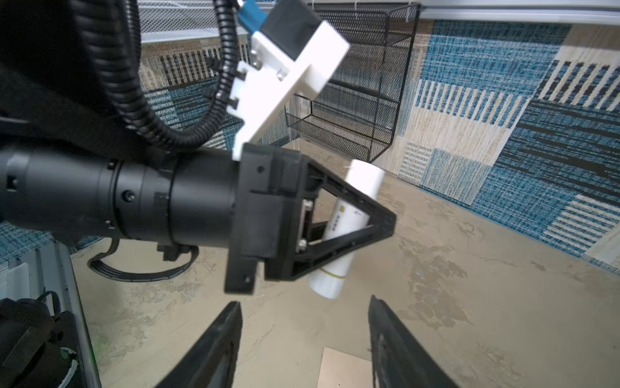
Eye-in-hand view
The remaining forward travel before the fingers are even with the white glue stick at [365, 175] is 72mm.
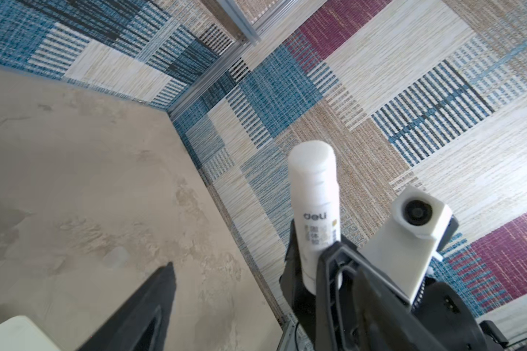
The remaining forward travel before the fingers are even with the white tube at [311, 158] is 39mm.
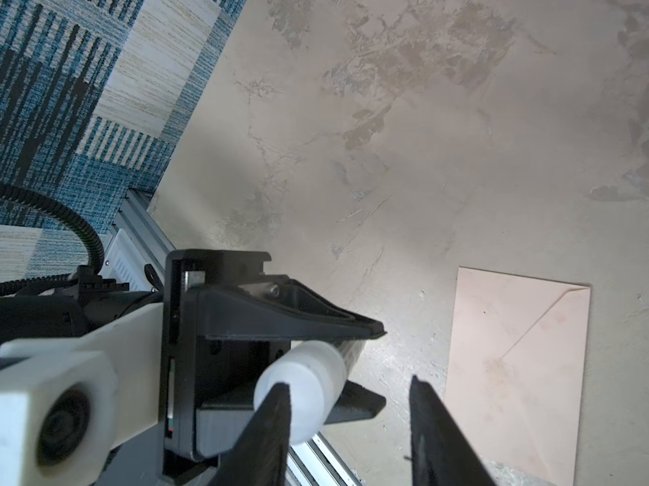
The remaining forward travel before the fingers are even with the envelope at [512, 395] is 139mm.
